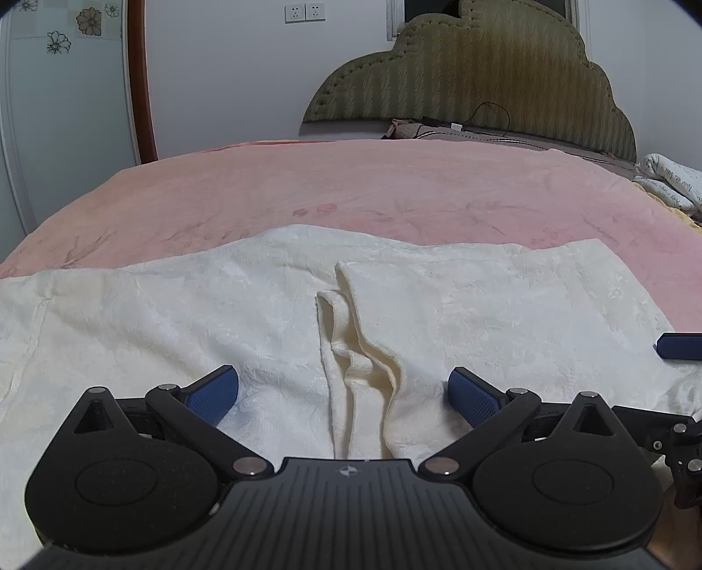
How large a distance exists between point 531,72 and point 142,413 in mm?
1775

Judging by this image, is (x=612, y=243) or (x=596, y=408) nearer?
(x=596, y=408)

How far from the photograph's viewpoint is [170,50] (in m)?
0.965

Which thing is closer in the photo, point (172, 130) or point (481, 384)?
point (481, 384)

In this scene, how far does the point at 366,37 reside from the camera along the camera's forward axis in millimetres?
1054

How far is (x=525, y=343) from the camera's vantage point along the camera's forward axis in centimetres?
16.2

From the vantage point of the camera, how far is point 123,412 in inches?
2.86

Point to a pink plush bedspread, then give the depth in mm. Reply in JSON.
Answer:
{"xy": [351, 187], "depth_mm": 380}

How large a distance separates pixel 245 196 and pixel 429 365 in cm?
31.2

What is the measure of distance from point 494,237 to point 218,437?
0.276 m

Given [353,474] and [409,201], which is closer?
[353,474]

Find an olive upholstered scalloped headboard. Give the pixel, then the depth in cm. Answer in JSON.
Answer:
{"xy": [483, 78], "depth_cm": 112.9}

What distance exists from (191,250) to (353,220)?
152 mm

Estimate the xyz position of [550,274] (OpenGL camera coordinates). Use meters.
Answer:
(0.156, 0.015, -0.215)

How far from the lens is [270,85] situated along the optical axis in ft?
3.745

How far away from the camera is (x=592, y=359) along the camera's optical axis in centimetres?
15.1

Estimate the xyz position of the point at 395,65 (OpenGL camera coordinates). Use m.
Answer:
(0.201, 0.946, -1.097)

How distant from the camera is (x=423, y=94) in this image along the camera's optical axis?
46.12 inches

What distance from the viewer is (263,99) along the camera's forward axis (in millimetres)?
1173
